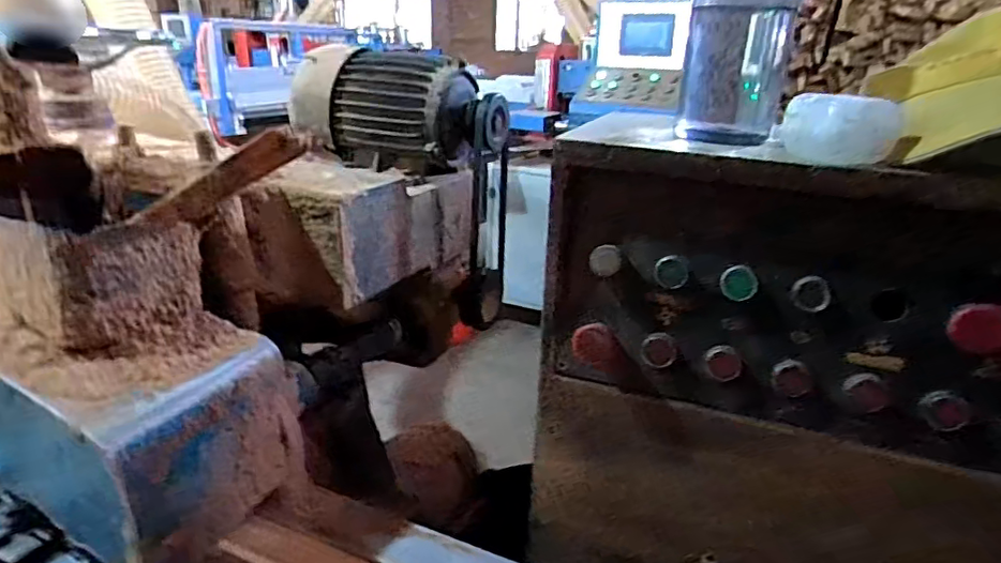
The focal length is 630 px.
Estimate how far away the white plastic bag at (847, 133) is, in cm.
46.5
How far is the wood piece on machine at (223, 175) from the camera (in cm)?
59.1
